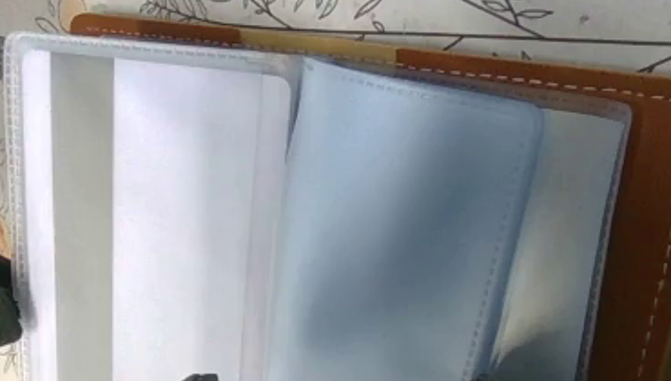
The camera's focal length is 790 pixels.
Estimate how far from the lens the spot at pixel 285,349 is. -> ~16.6 centimeters
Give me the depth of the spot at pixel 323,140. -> ~15.5 centimeters
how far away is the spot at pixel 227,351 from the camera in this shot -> ~16.8 centimeters
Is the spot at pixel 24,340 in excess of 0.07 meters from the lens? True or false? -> true
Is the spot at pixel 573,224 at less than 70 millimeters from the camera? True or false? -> false
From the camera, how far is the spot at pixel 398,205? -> ~14.6 centimeters
